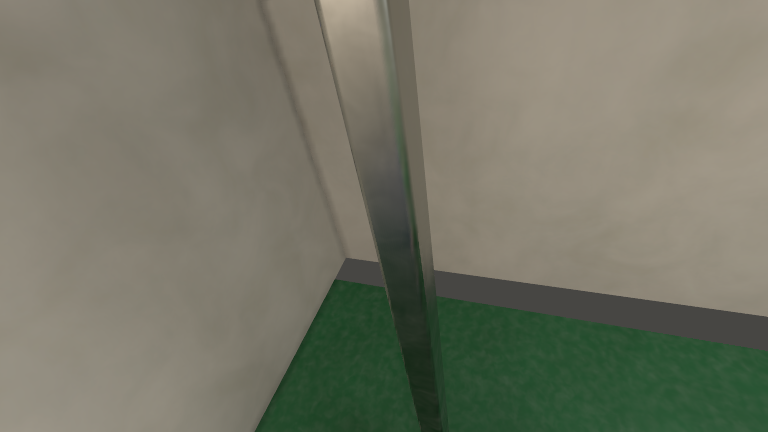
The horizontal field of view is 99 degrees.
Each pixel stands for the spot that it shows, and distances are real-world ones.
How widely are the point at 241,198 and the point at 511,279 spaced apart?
1588 millimetres

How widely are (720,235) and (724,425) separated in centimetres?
77.7

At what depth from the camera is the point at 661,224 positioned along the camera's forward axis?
150.4 centimetres

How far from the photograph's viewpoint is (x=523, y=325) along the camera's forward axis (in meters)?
1.811

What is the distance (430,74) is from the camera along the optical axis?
1.388 metres

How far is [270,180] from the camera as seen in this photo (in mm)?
1569

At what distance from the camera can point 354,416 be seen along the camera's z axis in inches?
62.79

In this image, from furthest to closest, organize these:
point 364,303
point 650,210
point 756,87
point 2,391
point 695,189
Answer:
point 364,303 > point 650,210 > point 695,189 > point 756,87 > point 2,391

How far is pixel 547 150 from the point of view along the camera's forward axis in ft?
4.738

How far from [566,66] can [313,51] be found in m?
1.033

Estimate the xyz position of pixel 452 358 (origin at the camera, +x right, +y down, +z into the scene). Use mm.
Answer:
(357, 743, 1734)

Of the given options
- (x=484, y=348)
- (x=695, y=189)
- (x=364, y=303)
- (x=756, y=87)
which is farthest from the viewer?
(x=364, y=303)

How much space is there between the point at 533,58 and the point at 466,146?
1.455ft

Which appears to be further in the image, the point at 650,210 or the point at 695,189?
the point at 650,210

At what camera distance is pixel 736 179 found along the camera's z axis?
1289 mm

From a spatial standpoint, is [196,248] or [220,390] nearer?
[196,248]

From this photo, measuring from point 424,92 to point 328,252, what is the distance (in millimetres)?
1184

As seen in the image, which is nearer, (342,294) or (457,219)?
(457,219)

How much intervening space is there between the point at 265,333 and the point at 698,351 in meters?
2.072

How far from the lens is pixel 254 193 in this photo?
58.09 inches

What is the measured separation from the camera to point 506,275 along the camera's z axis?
79.75 inches

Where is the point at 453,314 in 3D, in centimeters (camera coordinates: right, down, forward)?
(40.3, 57.1, 192.9)

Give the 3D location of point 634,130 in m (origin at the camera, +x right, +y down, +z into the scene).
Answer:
(0.970, -0.331, 1.288)
